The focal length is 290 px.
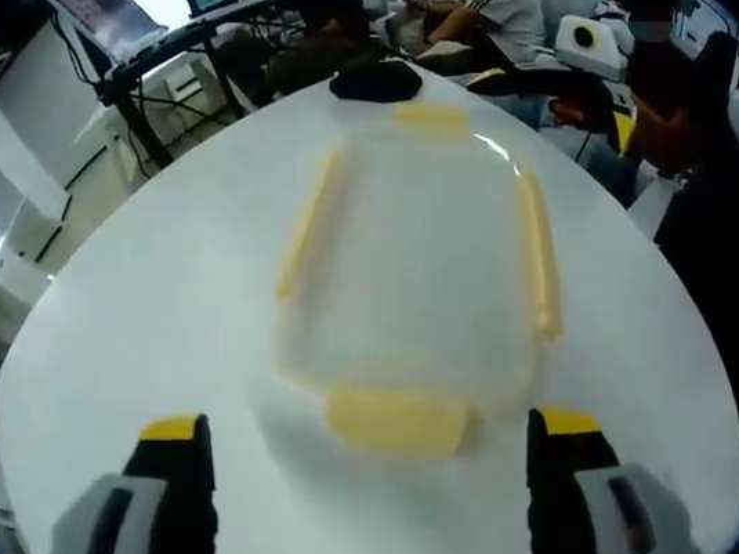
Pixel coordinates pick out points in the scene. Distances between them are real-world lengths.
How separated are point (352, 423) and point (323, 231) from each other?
0.121 metres

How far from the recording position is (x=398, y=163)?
0.212 meters

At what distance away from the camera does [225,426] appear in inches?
5.45

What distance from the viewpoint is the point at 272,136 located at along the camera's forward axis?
0.856 feet

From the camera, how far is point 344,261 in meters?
0.177

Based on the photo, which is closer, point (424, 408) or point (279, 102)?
point (424, 408)

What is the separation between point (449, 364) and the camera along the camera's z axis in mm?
141

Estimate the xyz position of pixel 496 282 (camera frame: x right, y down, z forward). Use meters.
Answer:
(0.074, 0.003, 0.157)

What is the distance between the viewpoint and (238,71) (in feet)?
3.997

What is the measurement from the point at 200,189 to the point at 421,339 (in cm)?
24.3

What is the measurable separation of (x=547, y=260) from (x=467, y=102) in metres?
0.192

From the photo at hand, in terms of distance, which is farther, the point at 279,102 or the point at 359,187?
the point at 279,102

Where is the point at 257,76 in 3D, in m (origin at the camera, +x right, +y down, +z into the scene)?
(-0.654, -1.189, 1.325)

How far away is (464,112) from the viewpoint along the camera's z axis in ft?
0.786

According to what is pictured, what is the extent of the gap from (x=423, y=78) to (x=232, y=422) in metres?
0.380

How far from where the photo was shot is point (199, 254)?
0.659 feet

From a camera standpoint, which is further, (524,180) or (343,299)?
(524,180)

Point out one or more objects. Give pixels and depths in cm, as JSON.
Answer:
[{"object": "white table", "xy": [151, 325], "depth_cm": 17.8}, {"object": "box", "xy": [408, 275], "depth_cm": 16.7}]
